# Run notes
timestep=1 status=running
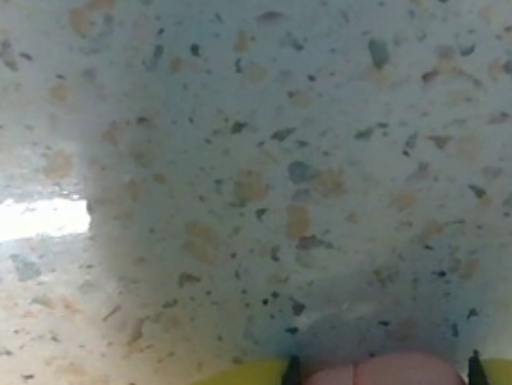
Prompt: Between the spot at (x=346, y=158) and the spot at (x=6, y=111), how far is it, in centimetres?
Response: Approximately 3.5 centimeters.

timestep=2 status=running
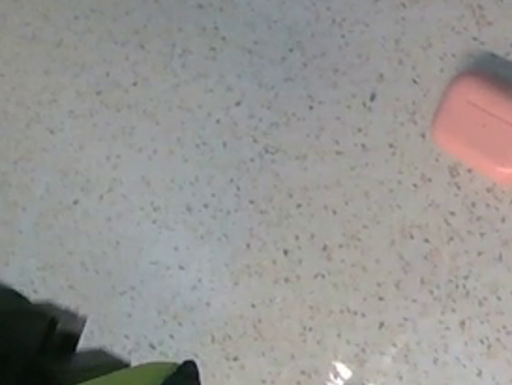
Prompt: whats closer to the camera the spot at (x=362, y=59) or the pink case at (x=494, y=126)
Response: The pink case at (x=494, y=126) is closest.

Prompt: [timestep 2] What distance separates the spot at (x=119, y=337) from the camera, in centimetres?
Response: Looks like 52.1 centimeters.

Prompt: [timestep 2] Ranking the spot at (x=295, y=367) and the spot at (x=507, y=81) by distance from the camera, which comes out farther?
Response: My answer is the spot at (x=295, y=367).

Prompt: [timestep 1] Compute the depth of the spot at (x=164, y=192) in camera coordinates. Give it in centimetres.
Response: I'd say 8.3 centimeters.

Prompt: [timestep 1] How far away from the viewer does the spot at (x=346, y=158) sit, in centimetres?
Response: It's about 8.0 centimeters away.

